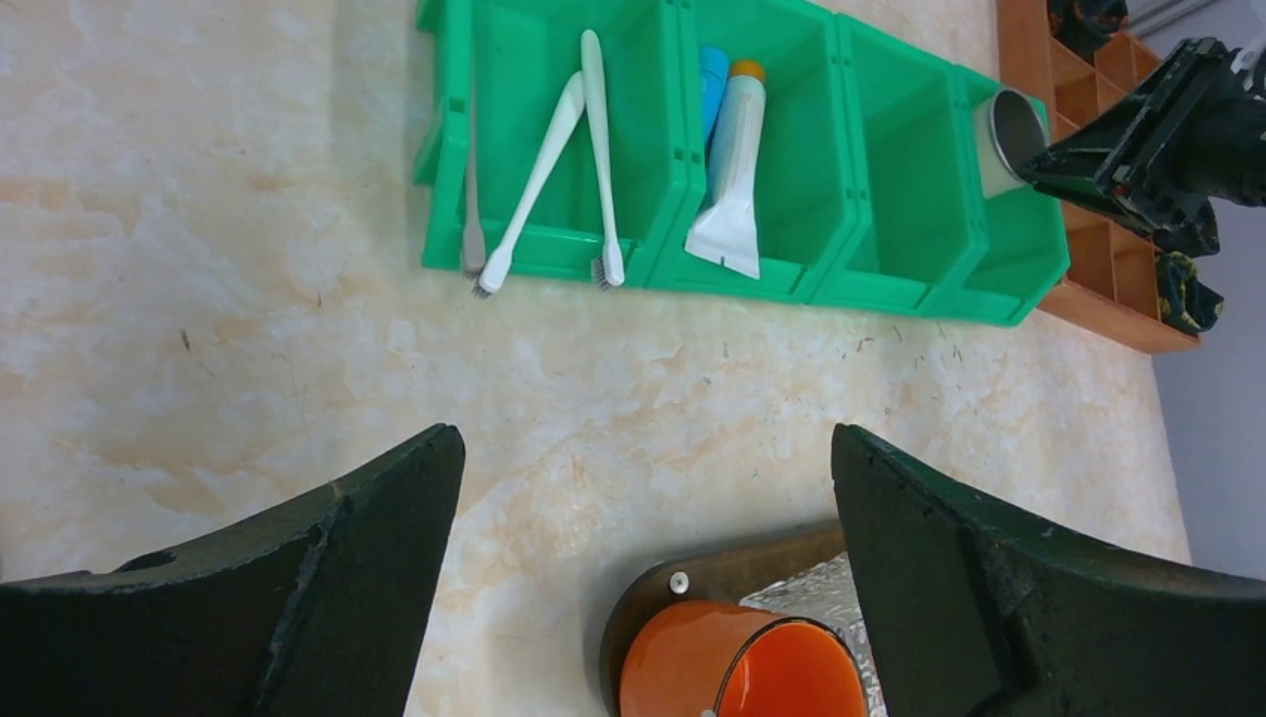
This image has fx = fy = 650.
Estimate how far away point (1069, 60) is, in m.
0.64
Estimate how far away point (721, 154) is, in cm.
39.0
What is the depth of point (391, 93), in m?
0.34
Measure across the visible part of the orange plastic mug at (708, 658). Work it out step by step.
Physical span ≈ 10.6 cm
Edges: (626, 658), (850, 658)
Span in the image = 850 - 626 = 224 px
